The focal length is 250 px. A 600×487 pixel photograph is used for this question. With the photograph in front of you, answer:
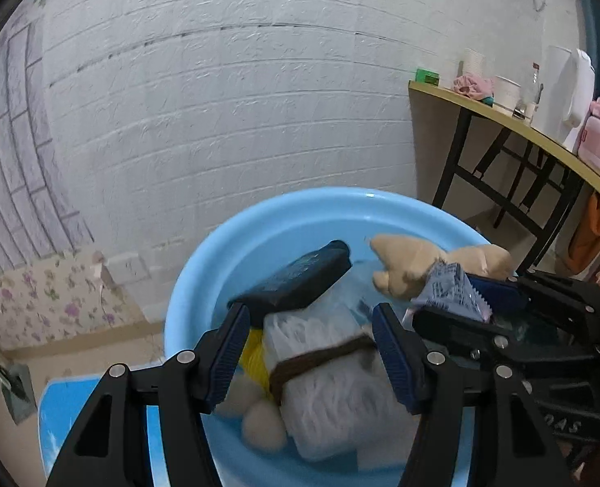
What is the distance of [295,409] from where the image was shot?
8.7cm

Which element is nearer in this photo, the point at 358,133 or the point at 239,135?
the point at 239,135

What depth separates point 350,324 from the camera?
0.411ft

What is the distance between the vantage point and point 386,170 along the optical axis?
72.0 cm

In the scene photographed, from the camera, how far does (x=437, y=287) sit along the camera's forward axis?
0.12m

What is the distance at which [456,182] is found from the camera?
92.5 centimetres

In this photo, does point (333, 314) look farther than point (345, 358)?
Yes

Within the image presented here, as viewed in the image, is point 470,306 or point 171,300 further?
point 171,300

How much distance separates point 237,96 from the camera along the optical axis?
433 mm

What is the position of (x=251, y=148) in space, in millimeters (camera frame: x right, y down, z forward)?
(-109, -210, 523)

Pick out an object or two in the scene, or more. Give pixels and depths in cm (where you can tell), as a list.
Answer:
- brown band (315,360)
- tan plush toy (426,260): 15.6 cm
- wooden table (512,121)
- blue basin (267,231): 21.0 cm
- black bottle (296,282): 16.1 cm
- white brick wall (247,93): 43.7 cm

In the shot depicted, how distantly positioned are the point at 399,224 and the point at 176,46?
0.48 meters

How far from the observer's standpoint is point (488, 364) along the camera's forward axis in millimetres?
72

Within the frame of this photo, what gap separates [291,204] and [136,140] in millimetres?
409

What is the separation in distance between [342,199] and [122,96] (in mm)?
461

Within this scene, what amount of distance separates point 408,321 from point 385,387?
0.123 feet

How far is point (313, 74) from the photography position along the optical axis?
45.7 centimetres

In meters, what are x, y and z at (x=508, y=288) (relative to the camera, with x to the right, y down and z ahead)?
(0.119, 0.026, 0.105)
